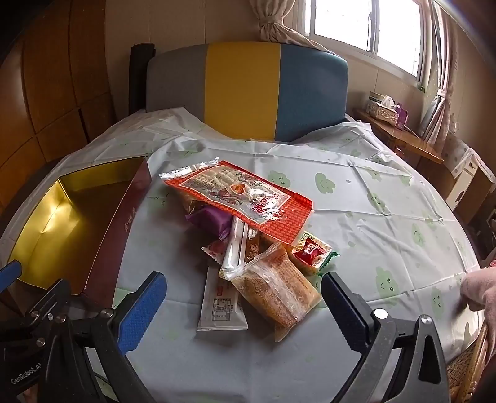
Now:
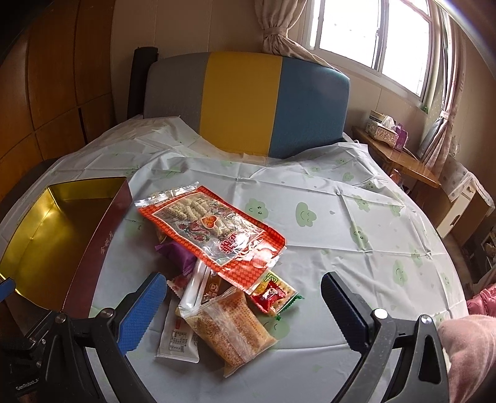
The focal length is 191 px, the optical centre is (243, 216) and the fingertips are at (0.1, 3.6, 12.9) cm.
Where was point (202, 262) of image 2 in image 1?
[238, 225]
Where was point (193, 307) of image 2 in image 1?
[237, 267]
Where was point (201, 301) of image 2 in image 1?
[244, 260]
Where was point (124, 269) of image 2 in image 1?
[151, 244]
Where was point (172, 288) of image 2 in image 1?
[209, 254]
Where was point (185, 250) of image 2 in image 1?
[219, 215]
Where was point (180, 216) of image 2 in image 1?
[208, 185]
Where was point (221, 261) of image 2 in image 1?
[258, 220]
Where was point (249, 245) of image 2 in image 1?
[281, 207]
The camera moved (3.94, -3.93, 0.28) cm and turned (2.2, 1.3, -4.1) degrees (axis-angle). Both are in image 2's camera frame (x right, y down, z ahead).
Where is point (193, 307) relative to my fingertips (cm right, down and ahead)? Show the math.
In image 1: (237, 267)
Lens distortion: too large to triangulate
Depth ≈ 18.1 cm
Right of the camera ≈ -5.3 cm
Down from the camera ≈ 9.7 cm
From the fingertips = (right, down, depth) - fingertips = (-5.3, 9.7, 18.1) - (0.1, 3.6, 12.9) = (-5.4, 6.1, 5.2) cm
Between the fingers? no
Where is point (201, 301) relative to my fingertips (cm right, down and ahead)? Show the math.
In image 1: (244, 260)
Lens distortion: too large to triangulate
Depth ≈ 19.3 cm
Right of the camera ≈ -4.7 cm
Down from the camera ≈ 9.4 cm
From the fingertips = (right, down, depth) - fingertips = (-4.7, 9.4, 19.3) - (0.1, 3.6, 12.9) = (-4.8, 5.8, 6.4) cm
Between the fingers? no
